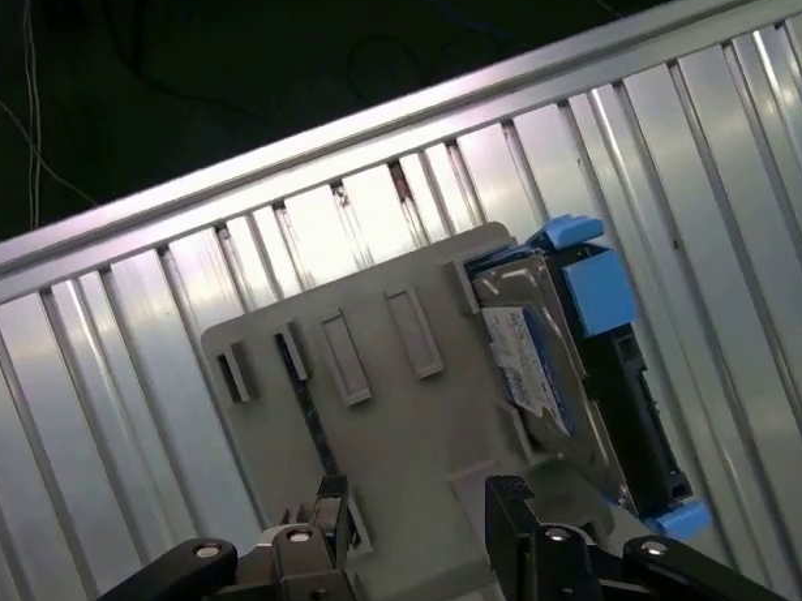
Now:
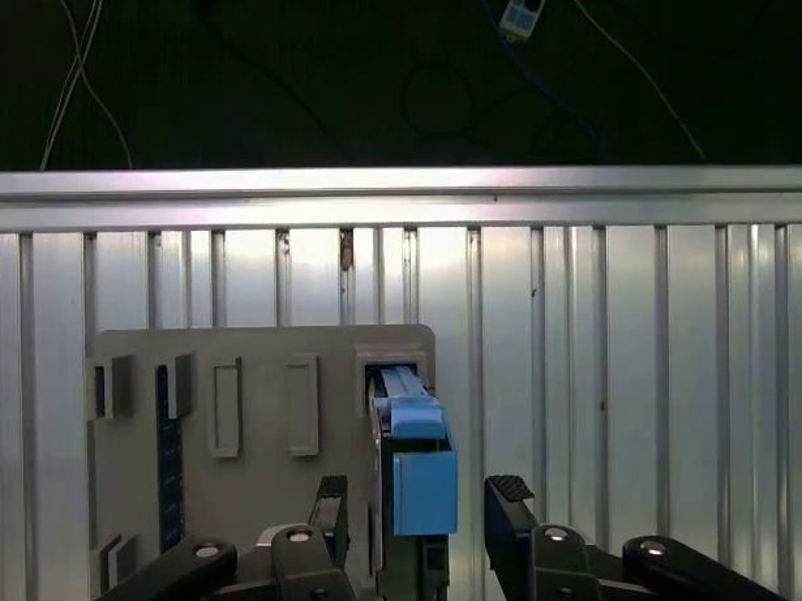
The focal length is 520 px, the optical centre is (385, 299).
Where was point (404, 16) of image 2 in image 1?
[325, 2]
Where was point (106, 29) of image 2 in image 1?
[49, 112]
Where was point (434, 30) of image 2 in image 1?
[358, 6]
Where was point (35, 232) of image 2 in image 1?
[112, 263]
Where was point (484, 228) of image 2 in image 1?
[515, 119]
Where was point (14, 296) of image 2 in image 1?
[113, 328]
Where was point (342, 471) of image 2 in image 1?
[467, 380]
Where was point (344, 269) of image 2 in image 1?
[402, 200]
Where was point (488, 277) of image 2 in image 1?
[534, 161]
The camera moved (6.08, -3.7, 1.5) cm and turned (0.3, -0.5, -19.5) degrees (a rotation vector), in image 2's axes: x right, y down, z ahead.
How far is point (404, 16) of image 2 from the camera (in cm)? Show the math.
Same point in image 1: (325, 2)
Lens distortion: small
Without the rotation = (325, 2) rotated by (-0.3, 0.5, 19.5) degrees = (431, 3)
Parallax in x = 431 - 404 = 27 px
Pixels from centre = 431 - 385 = 46 px
Depth = (focal length * move right - pixels from centre * move ahead) / parallax = (520 * 6.08 - 46 * 1.5) / 27 = (3161.6 - 69) / 27 = 3092.6 / 27 = 114.5 cm
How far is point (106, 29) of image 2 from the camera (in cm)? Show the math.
Same point in image 1: (49, 112)
Lens distortion: small
Without the rotation = (49, 112) rotated by (-0.3, 0.5, 19.5) degrees = (137, 16)
Parallax in x = 137 - 106 = 31 px
Pixels from centre = 137 - 385 = -248 px
Depth = (focal length * move right - pixels from centre * move ahead) / parallax = (520 * 6.08 - (-248) * 1.5) / 31 = (3161.6 - (-372)) / 31 = 3533.6 / 31 = 114.0 cm
